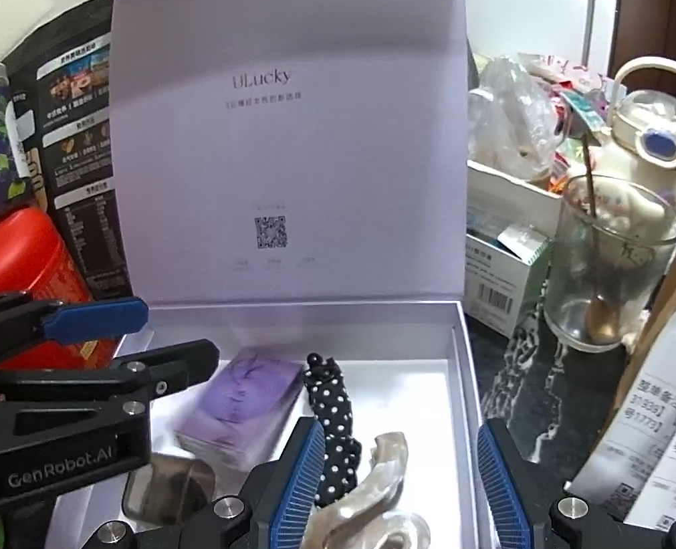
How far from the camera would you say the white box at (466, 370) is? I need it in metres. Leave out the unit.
0.208
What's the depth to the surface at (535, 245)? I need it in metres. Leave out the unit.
0.246
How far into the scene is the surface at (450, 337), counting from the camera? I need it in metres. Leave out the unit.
0.248
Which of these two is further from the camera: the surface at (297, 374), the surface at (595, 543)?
surface at (297, 374)
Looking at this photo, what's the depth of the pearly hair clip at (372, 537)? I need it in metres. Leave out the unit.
0.154
